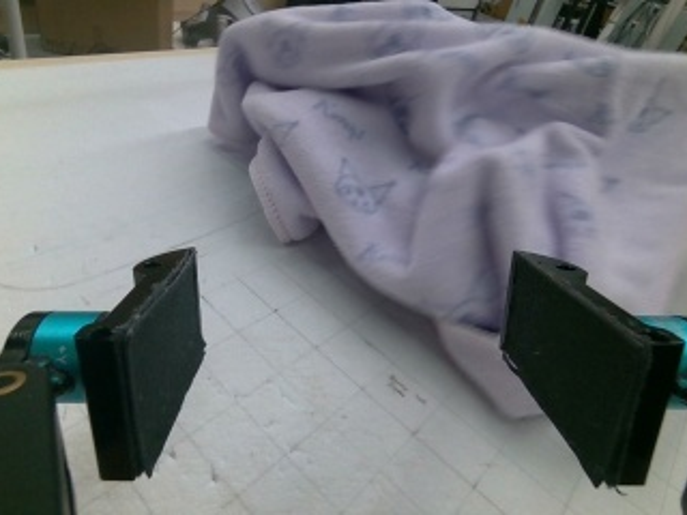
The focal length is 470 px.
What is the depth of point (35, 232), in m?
0.20
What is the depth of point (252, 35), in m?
0.23
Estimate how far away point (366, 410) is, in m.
0.16
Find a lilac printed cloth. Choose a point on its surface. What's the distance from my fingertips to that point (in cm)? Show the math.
Where the fingertips would meet: at (347, 288), depth ≈ 11.4 cm
Lilac printed cloth: at (447, 136), depth ≈ 20.3 cm
Ahead = object depth - fingertip depth = 20.3 - 11.4 = 8.9 cm
Right of the fingertips ≈ 5.1 cm
Down from the fingertips ≈ -6.0 cm
Straight-line distance = √(ahead² + right² + down²) = √(8.9² + 5.1² + (-6.0)²) = 11.9 cm
